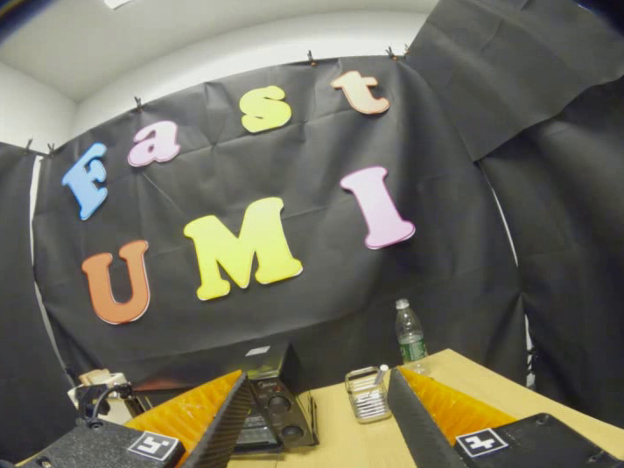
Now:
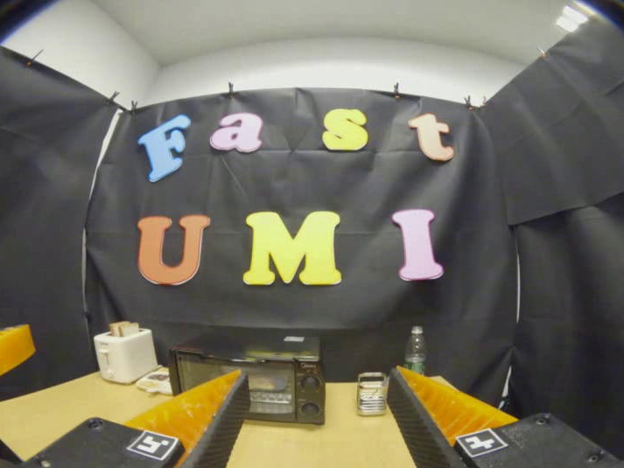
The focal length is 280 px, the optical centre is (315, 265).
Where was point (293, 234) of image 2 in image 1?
[236, 233]
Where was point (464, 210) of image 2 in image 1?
[418, 158]
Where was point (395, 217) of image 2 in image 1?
[343, 183]
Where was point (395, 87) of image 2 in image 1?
[308, 55]
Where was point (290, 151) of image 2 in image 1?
[211, 147]
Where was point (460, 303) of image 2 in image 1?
[446, 259]
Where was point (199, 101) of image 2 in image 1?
[110, 125]
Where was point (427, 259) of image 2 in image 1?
[393, 219]
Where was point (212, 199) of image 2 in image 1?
[145, 220]
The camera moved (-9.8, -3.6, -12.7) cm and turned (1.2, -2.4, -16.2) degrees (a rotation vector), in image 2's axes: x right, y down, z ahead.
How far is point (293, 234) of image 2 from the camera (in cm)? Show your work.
Match in image 1: (236, 233)
Lens distortion: small
With the camera's turn undone = (236, 233) rotated by (-1.2, 2.4, 16.2) degrees = (260, 220)
Disparity in x = 260 - 293 = -33 px
Pixels from centre = 260 - 315 = -55 px
Depth = (focal length * move right - pixels from centre * move ahead) / disparity = (280 * (-9.8) - (-55) * (-12.7)) / (-33) = (-2744 - 698.5) / (-33) = -3442.5 / (-33) = 104.3 cm
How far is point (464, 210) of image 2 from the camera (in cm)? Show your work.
Match in image 1: (418, 158)
Lens distortion: too large to triangulate
Depth by eye ≈ 101.5 cm
